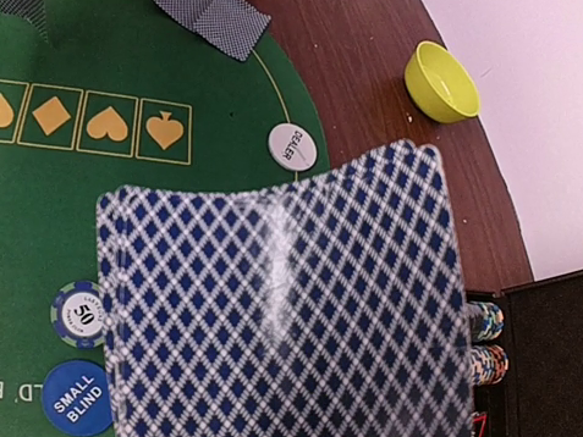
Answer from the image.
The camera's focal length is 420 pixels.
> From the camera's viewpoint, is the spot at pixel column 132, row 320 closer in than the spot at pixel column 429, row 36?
Yep
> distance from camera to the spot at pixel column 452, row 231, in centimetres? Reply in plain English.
About 6.1 cm.
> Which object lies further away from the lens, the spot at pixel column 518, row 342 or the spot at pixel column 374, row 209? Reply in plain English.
The spot at pixel column 518, row 342 is the farther one.
